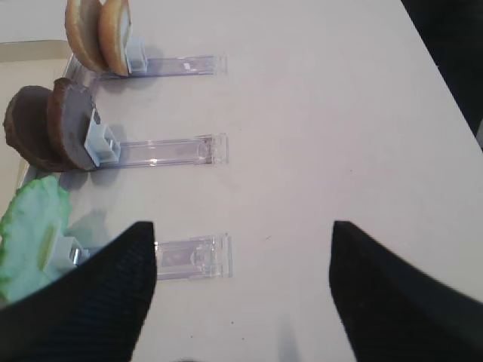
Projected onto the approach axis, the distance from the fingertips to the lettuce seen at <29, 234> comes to 5.3 inches.
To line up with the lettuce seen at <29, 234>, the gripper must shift left.
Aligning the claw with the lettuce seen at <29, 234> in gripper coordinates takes 6.2 inches to the left and 3.1 inches down.
